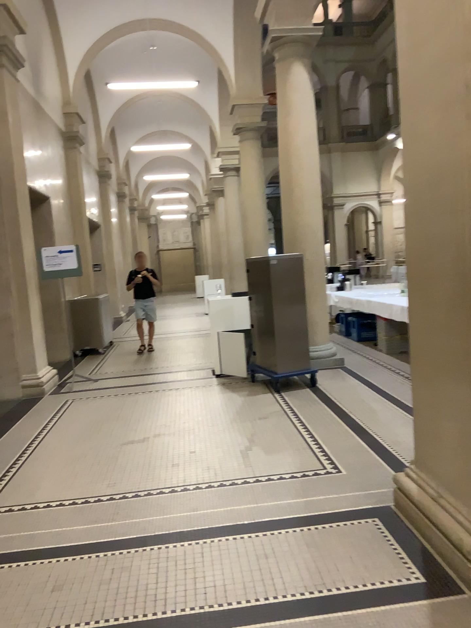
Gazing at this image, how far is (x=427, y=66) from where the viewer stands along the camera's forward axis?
2.40 metres

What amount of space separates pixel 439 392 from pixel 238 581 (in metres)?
1.27

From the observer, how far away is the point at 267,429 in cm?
447

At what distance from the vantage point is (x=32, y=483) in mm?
3676

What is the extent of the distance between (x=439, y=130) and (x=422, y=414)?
1.38m

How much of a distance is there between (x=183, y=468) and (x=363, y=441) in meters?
1.37

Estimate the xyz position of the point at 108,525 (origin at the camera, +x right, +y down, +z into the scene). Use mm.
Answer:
(-734, 1215, 2988)

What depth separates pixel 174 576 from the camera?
2.44m

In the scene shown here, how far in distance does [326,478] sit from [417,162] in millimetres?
2011

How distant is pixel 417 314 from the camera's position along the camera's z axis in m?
2.65

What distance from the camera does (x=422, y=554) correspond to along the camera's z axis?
2475 mm

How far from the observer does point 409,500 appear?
273 centimetres

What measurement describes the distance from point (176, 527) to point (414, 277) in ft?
6.11

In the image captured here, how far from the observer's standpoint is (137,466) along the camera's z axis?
3834mm

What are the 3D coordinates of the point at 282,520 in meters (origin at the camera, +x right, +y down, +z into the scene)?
(0.25, 1.15, 2.89)

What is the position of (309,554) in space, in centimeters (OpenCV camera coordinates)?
(35, 117, 254)

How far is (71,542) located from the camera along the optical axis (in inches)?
111
